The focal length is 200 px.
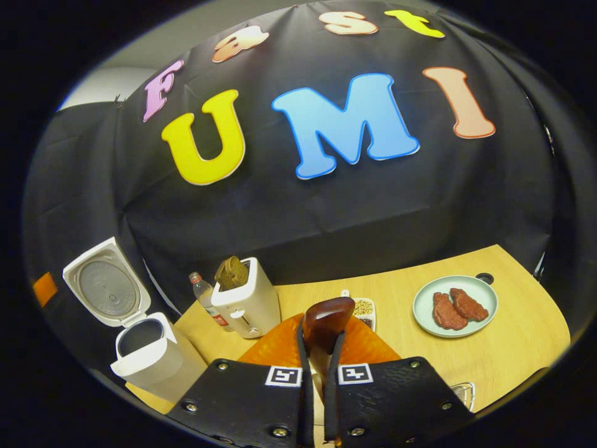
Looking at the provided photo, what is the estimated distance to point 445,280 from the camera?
1.255 feet

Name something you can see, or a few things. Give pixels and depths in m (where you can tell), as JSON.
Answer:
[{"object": "open rice cooker", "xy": [145, 357]}, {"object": "wooden spoon", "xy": [327, 320], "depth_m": 0.091}, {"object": "wooden table", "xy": [515, 348]}, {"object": "white toaster", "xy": [248, 302], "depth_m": 0.422}, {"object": "small bottle", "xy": [203, 291], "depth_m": 0.470}]

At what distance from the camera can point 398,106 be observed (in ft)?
1.340

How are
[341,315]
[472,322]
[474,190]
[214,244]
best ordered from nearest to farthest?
[341,315] < [472,322] < [474,190] < [214,244]

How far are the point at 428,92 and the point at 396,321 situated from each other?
709 mm

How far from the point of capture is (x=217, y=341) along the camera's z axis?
0.461 m

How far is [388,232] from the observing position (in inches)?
20.95

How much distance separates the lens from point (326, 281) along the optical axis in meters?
0.627

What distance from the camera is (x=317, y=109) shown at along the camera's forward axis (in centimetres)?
47.0

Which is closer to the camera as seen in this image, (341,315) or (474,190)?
(341,315)

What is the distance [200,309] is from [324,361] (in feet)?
2.498

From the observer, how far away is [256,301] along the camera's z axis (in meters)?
0.437

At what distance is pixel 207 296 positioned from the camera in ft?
1.539

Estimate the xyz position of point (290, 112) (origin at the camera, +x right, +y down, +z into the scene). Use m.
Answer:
(-0.030, -0.360, 0.489)

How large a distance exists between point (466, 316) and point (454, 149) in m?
0.493

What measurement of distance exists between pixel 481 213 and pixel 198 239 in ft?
3.236

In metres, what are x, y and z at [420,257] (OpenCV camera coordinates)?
(0.373, 0.119, 0.529)

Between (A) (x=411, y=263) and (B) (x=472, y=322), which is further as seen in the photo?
(A) (x=411, y=263)
